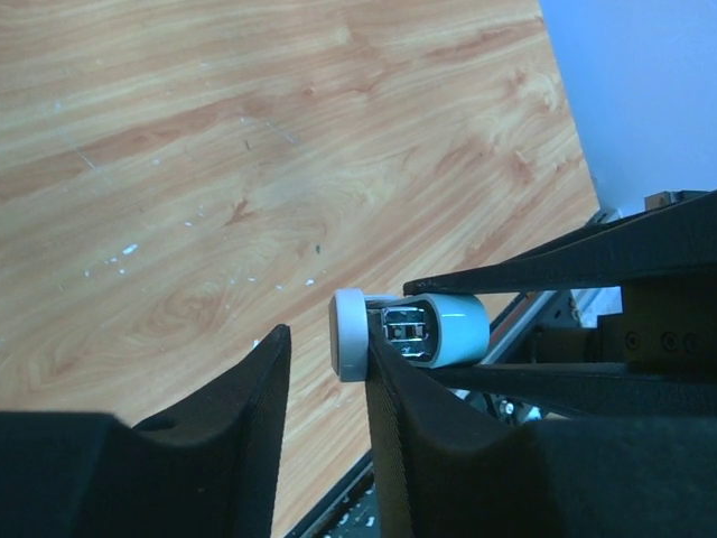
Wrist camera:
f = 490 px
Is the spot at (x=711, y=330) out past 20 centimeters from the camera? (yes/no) no
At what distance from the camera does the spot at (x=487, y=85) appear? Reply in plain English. The spot at (x=487, y=85) sits about 52.1 centimeters away.
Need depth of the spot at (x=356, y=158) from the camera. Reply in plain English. Depth: 38.6 centimeters.
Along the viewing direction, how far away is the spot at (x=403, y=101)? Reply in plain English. Close to 42.9 centimeters.
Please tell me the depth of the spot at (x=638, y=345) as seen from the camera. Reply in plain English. Roughly 15.9 centimeters from the viewpoint.
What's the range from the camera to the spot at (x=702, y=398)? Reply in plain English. 10.8 centimeters, roughly.
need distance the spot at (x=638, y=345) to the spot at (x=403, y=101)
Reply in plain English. Roughly 32.3 centimeters.
